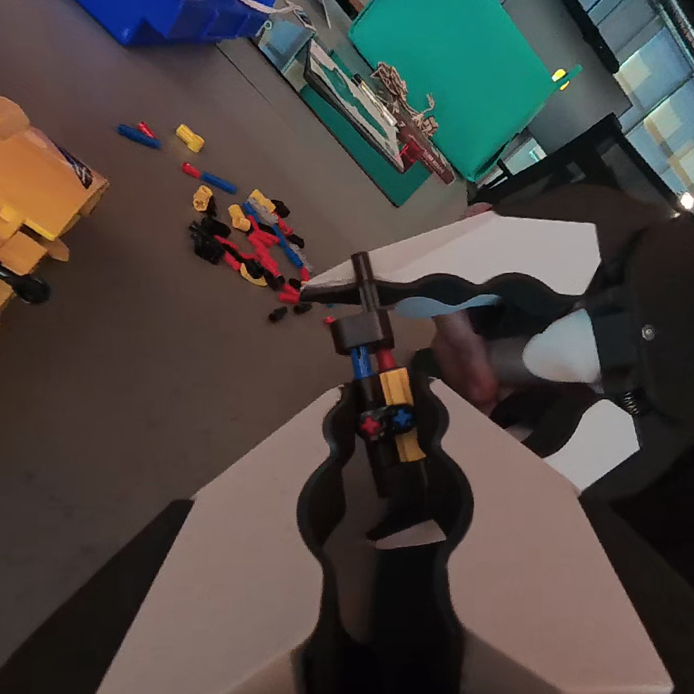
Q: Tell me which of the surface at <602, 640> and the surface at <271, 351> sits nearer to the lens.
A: surface at <602, 640>
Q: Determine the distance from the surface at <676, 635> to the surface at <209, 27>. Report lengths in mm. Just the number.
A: 492
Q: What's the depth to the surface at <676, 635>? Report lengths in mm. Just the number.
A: 63
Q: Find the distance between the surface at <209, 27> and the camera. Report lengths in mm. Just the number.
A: 461
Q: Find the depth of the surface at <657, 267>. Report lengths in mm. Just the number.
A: 196
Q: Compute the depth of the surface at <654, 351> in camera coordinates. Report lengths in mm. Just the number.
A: 191
